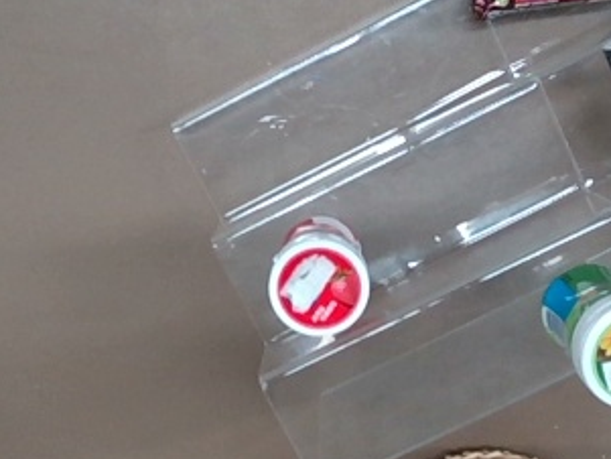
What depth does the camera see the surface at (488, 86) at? 54.2cm
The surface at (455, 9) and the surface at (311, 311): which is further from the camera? the surface at (455, 9)
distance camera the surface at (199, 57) 55.1cm
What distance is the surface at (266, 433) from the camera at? 60.3cm
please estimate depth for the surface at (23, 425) 61.2cm
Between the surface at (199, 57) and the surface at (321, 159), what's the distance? 10.8cm
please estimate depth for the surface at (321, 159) 55.6cm
